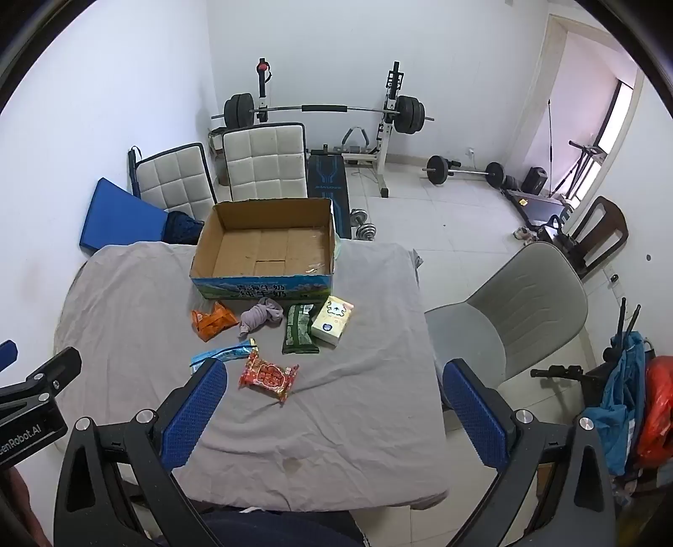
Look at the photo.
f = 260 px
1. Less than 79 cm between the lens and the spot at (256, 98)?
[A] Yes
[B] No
[B]
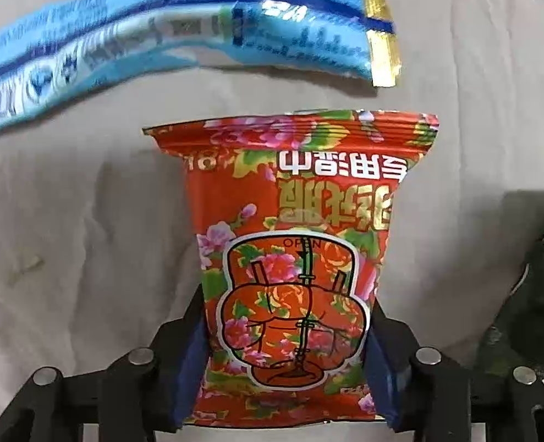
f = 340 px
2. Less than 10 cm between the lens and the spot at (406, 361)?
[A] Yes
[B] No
[A]
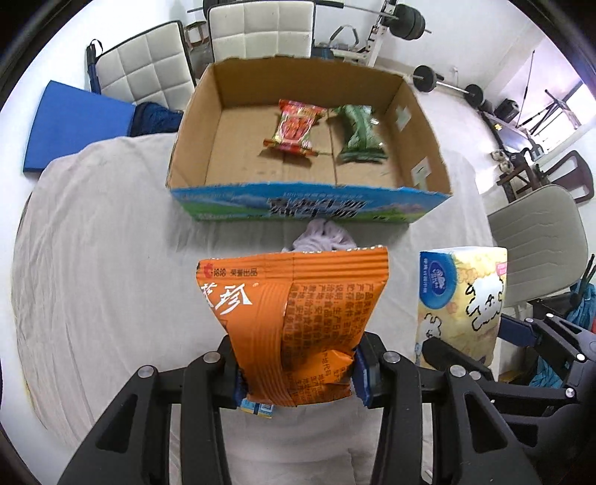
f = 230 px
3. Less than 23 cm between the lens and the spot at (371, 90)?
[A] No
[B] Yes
[A]
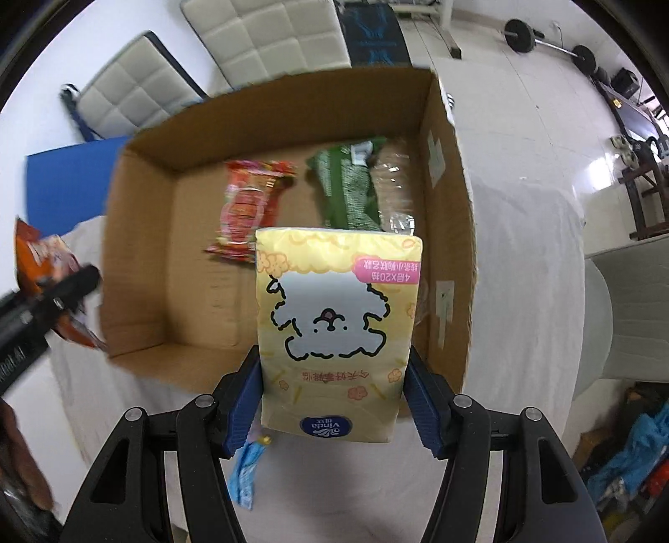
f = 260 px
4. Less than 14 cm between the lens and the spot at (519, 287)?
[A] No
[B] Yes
[A]
